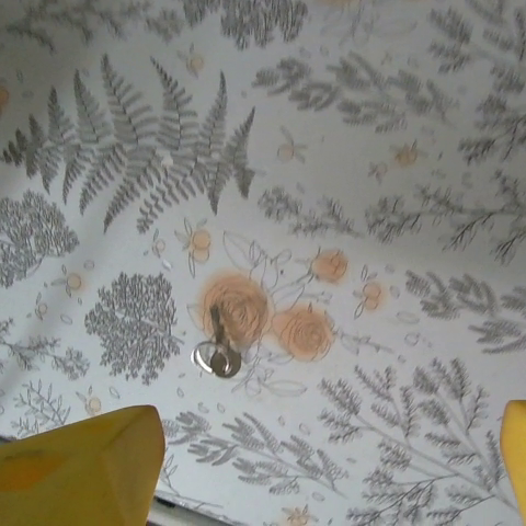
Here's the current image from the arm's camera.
fingertips—the small metal key located at <220, 345> distance? Tell me briefly.
Right now, the small metal key located at <220, 345> is 154 mm from the gripper tips.

